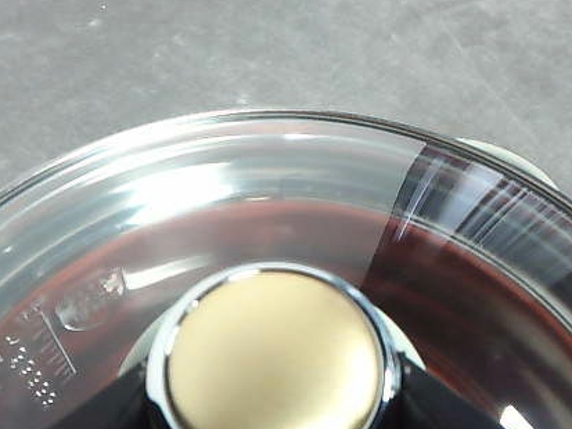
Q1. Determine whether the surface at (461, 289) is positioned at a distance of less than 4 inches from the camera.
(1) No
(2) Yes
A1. 1

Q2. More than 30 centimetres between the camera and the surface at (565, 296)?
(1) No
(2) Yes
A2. 1

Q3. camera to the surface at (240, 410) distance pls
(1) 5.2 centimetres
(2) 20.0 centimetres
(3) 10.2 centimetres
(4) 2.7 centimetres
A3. 3

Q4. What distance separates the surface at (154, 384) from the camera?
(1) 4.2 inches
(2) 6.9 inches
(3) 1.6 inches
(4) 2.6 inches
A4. 1

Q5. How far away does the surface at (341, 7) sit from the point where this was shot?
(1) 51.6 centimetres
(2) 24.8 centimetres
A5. 1

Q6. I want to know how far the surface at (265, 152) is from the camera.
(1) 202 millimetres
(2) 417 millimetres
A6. 1

